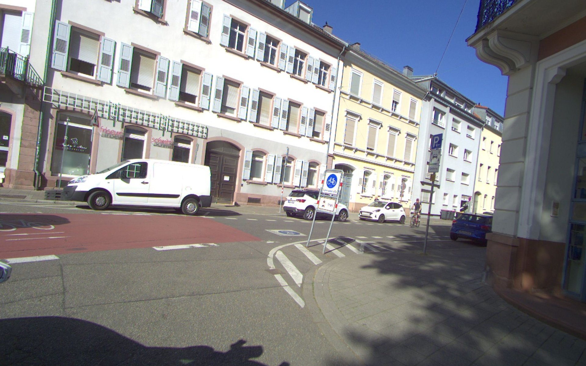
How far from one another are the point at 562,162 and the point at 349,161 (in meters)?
19.6

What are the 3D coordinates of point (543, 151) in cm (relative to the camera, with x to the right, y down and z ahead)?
(397, -61, 479)

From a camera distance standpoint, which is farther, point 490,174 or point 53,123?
point 490,174

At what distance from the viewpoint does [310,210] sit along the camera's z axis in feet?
51.7

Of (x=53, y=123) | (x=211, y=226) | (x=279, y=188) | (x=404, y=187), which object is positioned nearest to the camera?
(x=211, y=226)

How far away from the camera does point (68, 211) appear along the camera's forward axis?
357 inches

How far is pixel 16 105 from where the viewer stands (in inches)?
488

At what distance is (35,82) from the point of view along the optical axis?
12.5 m

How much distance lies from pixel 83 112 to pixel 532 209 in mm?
16414

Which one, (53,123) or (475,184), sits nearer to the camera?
(53,123)

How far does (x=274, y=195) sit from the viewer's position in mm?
20259

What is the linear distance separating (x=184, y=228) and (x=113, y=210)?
3910 millimetres

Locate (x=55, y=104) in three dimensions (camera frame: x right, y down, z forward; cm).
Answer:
(-1026, -357, 1292)

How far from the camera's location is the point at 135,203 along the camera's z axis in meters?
10.5

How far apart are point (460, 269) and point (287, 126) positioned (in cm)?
1561

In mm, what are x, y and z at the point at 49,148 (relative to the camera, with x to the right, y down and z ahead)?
(-10582, -1784, 13042)

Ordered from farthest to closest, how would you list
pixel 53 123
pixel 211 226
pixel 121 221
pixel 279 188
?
pixel 279 188 → pixel 53 123 → pixel 211 226 → pixel 121 221

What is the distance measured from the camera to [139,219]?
29.8ft

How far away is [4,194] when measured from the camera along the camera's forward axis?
36.8 ft

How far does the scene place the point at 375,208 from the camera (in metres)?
20.2

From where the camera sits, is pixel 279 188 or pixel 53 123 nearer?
pixel 53 123

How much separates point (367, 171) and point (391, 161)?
308 centimetres

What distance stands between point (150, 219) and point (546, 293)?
31.9 feet
